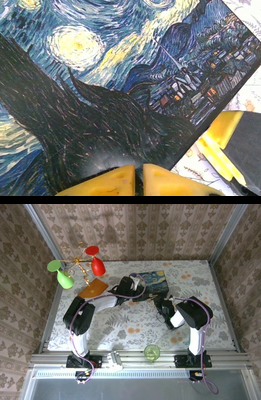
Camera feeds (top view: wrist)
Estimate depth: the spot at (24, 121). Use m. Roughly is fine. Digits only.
0.09
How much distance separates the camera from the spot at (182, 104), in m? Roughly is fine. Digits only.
0.12
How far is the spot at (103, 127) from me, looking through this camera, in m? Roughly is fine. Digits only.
0.10
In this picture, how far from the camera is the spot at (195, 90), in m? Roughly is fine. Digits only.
0.13
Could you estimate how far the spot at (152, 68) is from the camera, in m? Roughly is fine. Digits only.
0.12
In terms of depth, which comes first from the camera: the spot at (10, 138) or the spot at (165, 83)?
spot at (10, 138)
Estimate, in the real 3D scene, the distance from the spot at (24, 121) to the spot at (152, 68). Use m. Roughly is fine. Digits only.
0.08
